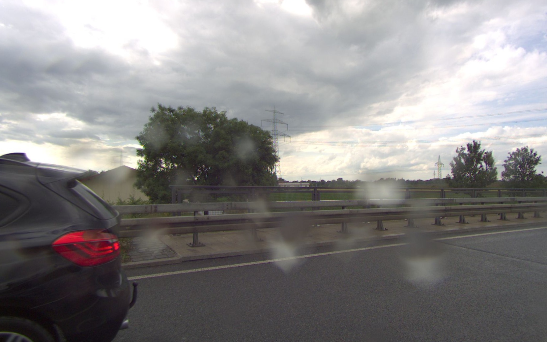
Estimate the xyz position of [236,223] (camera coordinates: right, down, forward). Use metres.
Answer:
(-0.76, 1.03, 6.58)

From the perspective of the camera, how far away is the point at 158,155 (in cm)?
2984

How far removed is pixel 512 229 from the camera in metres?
9.90

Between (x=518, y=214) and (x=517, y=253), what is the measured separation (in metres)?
7.70

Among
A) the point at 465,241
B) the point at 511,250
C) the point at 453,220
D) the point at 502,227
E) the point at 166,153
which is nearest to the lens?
the point at 511,250

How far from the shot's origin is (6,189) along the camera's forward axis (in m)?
2.12

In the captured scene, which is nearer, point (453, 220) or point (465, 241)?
point (465, 241)

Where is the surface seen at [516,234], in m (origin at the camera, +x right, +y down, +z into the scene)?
(6.66, 1.69, 9.13)

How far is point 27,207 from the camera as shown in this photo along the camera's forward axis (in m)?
1.93

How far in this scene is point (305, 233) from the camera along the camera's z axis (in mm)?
7794

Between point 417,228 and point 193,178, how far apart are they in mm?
21631

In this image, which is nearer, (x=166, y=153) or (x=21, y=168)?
(x=21, y=168)

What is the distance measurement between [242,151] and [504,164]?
1906 inches

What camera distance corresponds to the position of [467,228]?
32.0 feet

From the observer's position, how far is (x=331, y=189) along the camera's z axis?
31.8 ft

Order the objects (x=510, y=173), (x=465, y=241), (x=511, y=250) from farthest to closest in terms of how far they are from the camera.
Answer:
(x=510, y=173), (x=465, y=241), (x=511, y=250)

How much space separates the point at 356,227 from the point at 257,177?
1891cm

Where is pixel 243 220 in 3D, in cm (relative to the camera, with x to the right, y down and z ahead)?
(-64, 100, 675)

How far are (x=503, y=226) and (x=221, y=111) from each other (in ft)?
75.4

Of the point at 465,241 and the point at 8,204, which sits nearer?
the point at 8,204

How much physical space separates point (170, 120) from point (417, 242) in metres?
22.6

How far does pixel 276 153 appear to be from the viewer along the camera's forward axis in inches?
1104

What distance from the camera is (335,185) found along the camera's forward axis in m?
9.68
